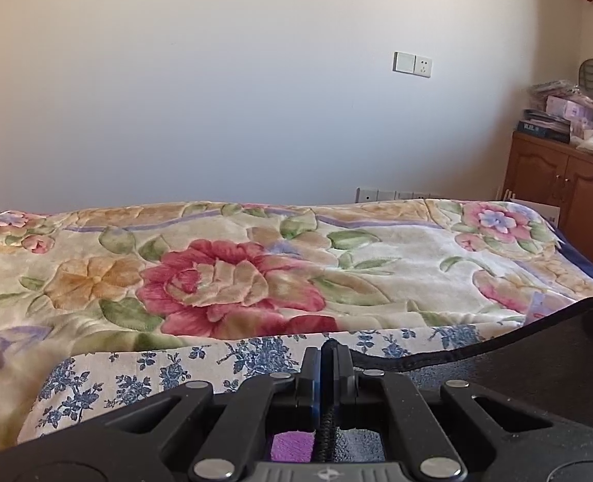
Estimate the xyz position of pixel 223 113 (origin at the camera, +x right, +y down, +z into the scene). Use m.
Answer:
(-0.281, -0.481, 1.380)

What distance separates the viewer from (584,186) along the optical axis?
3.776ft

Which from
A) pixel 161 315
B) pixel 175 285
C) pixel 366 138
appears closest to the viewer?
pixel 161 315

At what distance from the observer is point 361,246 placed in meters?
0.672

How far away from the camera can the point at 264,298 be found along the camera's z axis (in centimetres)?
50.4

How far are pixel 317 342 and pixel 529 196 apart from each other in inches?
60.08

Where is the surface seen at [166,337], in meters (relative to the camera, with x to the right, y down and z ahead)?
(-0.140, 0.101, 0.383)

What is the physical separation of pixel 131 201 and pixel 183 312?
44.95 inches

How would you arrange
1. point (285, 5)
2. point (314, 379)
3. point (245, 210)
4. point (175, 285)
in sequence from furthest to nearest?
point (285, 5), point (245, 210), point (175, 285), point (314, 379)

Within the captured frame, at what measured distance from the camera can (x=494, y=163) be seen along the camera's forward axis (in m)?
1.613

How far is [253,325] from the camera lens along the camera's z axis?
439 mm

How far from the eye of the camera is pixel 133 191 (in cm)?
142.9

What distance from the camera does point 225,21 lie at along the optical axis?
124.2 cm

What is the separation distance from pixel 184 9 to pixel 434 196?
1.316 m

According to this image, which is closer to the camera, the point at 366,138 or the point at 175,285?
the point at 175,285

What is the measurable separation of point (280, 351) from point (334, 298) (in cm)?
16.9

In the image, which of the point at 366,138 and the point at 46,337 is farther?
the point at 366,138

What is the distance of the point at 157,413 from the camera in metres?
0.079

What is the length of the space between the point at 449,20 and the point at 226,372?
1.615m

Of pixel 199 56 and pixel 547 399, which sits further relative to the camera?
pixel 199 56

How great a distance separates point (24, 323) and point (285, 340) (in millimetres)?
338

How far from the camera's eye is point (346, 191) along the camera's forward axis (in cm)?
157.3

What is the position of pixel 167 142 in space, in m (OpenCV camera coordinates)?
(-0.497, -0.380, 1.383)
